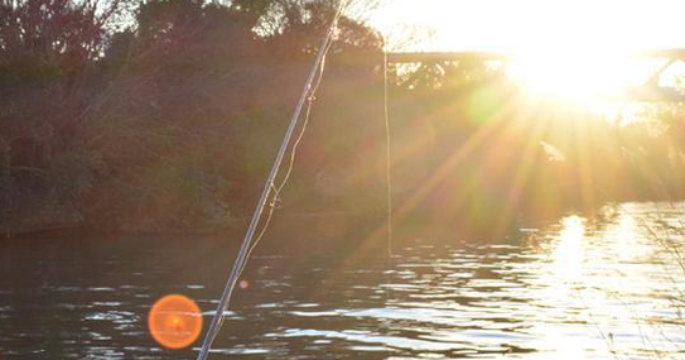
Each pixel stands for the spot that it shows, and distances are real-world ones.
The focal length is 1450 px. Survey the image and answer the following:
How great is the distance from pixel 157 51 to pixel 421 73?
55.4ft

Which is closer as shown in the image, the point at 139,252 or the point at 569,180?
the point at 139,252

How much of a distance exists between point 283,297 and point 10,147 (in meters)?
17.2

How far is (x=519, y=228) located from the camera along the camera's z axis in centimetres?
3801

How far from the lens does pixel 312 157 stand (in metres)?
46.0

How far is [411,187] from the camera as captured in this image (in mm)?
47463

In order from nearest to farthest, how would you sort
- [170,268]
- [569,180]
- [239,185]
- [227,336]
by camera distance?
1. [227,336]
2. [170,268]
3. [239,185]
4. [569,180]

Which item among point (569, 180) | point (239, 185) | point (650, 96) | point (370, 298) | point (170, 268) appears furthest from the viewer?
point (569, 180)

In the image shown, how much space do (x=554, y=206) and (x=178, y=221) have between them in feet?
51.2

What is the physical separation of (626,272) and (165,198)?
17.6 m

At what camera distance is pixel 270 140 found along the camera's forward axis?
4428 centimetres

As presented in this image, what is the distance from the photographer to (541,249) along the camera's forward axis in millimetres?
29986

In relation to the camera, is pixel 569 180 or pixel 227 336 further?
pixel 569 180

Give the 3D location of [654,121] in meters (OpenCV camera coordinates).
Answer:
(2.51, -0.47, 12.07)

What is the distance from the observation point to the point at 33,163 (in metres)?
37.2

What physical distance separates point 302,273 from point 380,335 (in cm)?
812

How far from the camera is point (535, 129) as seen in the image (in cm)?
5332

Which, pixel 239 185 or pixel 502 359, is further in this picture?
pixel 239 185

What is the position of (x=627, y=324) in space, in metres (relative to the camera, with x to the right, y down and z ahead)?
(3.20, 1.62, 16.77)

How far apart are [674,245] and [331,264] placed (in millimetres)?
17314

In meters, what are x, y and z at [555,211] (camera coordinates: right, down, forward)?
(6.65, 0.99, 46.44)

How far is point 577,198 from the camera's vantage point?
5244cm

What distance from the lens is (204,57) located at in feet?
141
